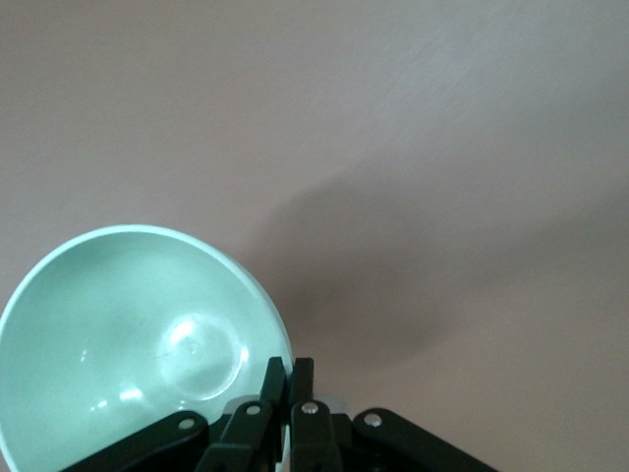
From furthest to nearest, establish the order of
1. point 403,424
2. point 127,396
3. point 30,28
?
point 30,28 → point 127,396 → point 403,424

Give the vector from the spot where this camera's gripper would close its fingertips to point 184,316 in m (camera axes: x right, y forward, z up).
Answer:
(-0.052, 0.016, 0.023)

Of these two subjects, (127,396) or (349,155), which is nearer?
(127,396)

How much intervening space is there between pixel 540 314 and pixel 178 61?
0.303 m

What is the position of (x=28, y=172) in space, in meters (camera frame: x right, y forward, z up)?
(-0.215, 0.281, 0.048)

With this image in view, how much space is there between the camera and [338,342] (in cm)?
27.6

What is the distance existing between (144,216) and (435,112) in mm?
216

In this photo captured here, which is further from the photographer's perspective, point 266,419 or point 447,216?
point 447,216

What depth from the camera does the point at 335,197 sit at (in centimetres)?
26.2

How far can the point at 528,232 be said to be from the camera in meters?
0.253

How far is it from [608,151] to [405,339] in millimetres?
180

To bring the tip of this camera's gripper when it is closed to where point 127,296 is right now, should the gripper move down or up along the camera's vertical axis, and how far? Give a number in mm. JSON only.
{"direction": "up", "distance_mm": 34}

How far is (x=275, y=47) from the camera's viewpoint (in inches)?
9.92

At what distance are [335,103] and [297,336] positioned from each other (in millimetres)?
166

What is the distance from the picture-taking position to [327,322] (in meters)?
0.275

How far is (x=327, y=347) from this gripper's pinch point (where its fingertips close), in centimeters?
11.7

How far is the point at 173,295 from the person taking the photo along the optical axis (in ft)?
0.568

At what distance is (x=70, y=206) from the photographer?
0.281 m

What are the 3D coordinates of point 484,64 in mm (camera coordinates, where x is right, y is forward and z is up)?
(107, 241, 111)

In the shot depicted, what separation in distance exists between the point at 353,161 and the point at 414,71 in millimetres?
70

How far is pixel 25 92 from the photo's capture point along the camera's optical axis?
0.894 feet

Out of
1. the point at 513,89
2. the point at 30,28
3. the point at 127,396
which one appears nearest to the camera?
the point at 127,396

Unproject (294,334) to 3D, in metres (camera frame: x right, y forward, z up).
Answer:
(-0.017, 0.278, -0.071)

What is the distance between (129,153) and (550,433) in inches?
14.32

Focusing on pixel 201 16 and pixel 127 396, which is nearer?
pixel 127 396

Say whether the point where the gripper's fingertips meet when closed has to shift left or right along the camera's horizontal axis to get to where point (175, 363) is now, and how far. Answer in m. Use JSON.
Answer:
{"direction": "left", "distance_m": 0.057}

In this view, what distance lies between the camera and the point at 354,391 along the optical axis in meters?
0.280
